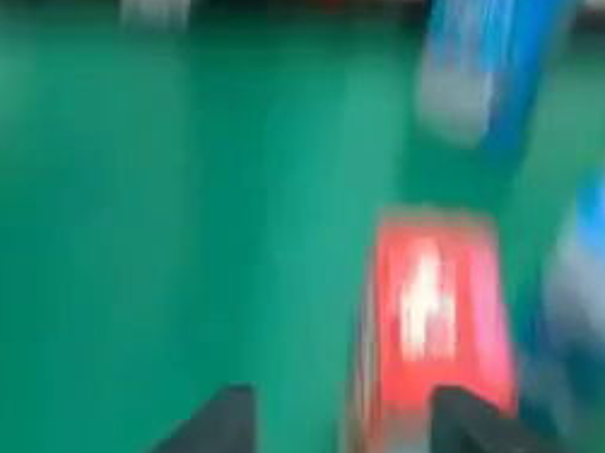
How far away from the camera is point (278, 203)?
0.465 meters

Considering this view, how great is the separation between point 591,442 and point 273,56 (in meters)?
0.345

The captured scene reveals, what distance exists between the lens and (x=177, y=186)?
468 mm

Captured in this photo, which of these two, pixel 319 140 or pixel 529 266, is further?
pixel 319 140

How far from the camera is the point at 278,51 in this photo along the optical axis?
58.1 centimetres

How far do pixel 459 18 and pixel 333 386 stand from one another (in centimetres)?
24.3

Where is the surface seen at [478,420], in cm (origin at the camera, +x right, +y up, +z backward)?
(2.1, -2.3, -9.2)

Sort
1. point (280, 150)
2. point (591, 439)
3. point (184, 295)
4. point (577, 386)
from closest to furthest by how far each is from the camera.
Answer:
point (577, 386) → point (591, 439) → point (184, 295) → point (280, 150)

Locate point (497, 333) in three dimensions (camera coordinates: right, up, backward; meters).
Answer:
(0.062, -0.034, -0.248)

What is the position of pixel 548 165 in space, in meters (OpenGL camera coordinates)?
(0.158, 0.039, -0.514)

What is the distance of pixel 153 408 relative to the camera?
358 millimetres

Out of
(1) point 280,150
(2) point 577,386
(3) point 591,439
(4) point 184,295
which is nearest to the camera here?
(2) point 577,386

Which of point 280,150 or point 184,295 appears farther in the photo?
point 280,150

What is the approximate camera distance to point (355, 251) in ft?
1.453

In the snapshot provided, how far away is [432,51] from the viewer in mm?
507

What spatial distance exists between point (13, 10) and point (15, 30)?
0.025 meters

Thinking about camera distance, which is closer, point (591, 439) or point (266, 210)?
point (591, 439)

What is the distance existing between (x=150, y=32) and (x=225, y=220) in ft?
0.675

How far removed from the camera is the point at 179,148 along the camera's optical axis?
49.4 cm

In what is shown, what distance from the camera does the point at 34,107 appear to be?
51.2cm

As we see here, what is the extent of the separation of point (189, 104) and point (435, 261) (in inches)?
11.88

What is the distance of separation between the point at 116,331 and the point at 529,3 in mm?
290

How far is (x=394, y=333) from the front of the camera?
244 mm
